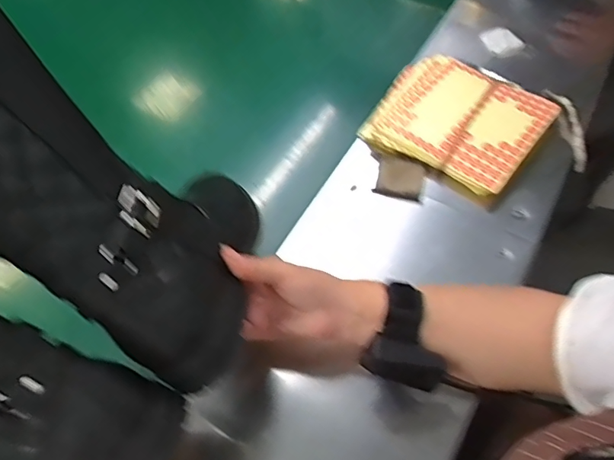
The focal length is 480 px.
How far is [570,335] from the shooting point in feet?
1.313

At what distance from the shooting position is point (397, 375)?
0.386m

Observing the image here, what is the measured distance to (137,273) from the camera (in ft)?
1.038

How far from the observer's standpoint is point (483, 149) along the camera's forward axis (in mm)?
576

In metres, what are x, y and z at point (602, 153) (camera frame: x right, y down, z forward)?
(0.721, -0.187, 1.168)

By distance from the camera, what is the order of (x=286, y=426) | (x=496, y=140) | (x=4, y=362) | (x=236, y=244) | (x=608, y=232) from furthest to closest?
(x=608, y=232) → (x=496, y=140) → (x=286, y=426) → (x=236, y=244) → (x=4, y=362)

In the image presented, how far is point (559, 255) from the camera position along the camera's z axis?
4.915ft

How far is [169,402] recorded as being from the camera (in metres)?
0.337

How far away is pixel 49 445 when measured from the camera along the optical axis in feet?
0.957

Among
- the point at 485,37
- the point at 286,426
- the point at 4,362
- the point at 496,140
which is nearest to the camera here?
the point at 4,362

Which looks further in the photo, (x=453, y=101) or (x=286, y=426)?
(x=453, y=101)

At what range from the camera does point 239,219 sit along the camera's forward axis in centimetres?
43.9

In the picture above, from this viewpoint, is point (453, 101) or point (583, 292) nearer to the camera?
point (583, 292)

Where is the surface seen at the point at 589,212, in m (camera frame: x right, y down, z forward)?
(0.800, -0.049, 1.355)

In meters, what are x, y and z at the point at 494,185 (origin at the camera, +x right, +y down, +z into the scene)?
(0.218, -0.052, 0.556)

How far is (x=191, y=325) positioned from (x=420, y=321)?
0.203 meters

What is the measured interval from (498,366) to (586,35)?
0.758 m

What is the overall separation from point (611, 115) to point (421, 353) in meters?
0.935

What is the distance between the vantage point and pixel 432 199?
1.863 ft

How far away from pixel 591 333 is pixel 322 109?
7.693 ft

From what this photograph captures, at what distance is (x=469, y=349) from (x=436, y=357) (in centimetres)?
4.2

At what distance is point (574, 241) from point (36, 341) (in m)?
1.520

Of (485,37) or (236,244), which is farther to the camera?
(485,37)
